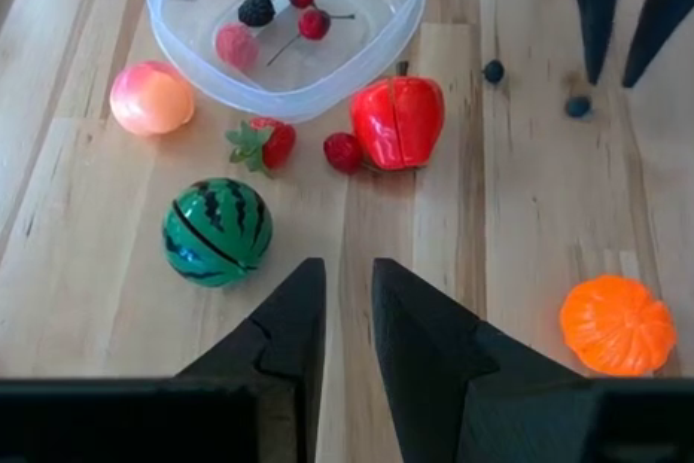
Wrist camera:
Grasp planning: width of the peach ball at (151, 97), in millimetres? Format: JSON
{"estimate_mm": 53}
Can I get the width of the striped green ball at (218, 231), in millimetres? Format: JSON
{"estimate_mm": 59}
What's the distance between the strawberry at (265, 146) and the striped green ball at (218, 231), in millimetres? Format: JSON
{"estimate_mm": 77}
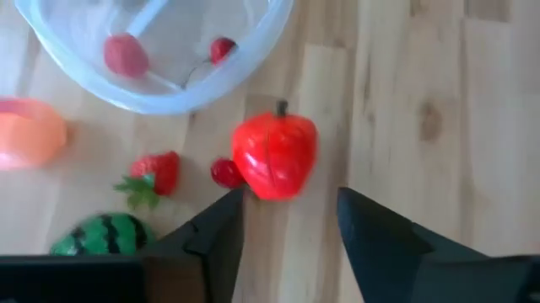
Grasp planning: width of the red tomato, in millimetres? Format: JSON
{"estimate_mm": 58}
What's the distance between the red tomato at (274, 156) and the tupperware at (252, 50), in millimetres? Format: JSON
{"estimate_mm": 107}
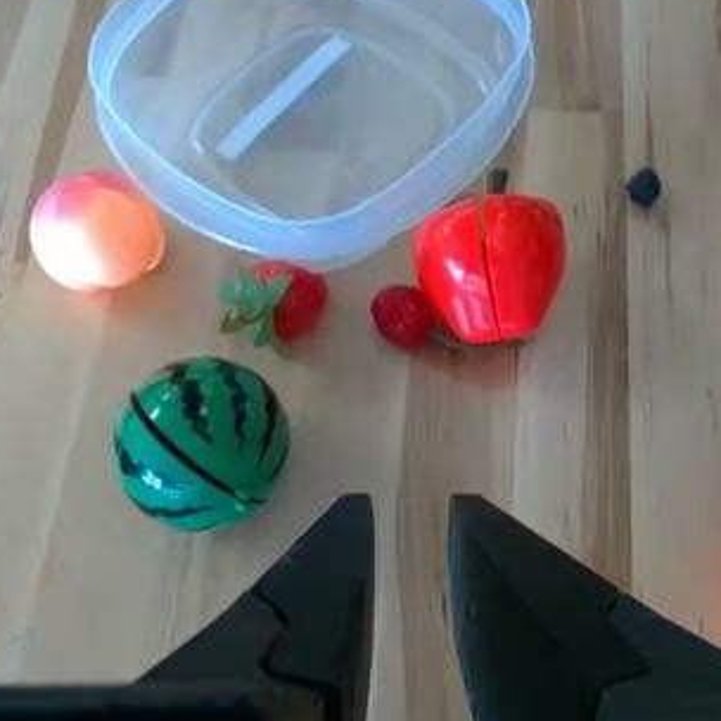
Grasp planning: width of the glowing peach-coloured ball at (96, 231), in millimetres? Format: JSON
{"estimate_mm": 54}
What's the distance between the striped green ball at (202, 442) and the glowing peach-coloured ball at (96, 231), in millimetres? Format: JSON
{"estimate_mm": 115}
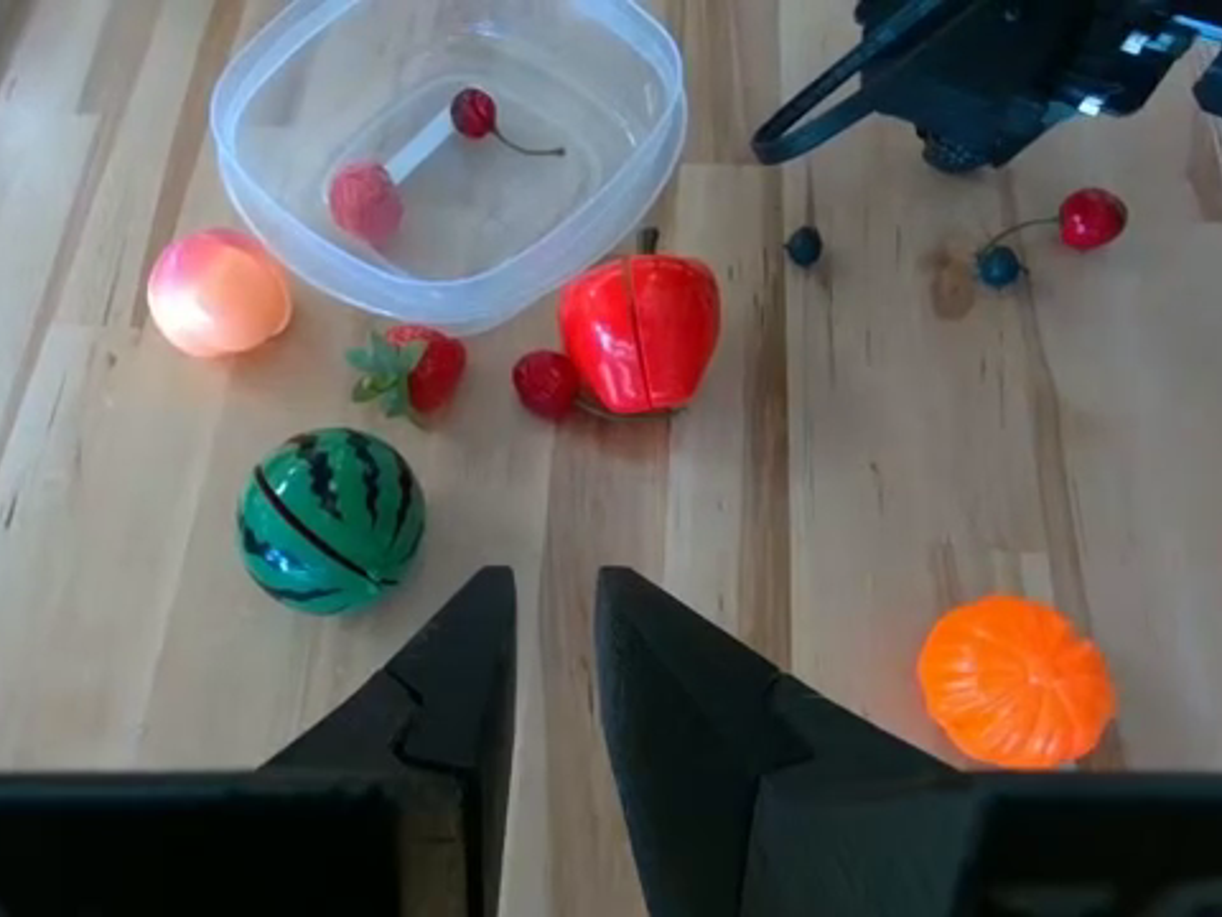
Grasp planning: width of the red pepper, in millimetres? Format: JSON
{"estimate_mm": 55}
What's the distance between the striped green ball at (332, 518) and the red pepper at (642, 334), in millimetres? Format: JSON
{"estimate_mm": 121}
